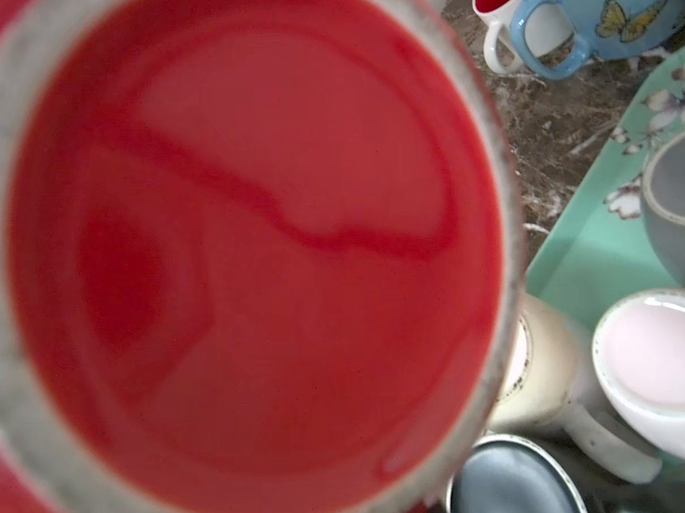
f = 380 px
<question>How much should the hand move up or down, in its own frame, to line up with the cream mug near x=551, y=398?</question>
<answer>down: 84 mm</answer>
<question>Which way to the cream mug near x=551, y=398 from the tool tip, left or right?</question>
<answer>right</answer>
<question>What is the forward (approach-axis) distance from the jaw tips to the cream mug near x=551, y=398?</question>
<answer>approximately 98 mm</answer>
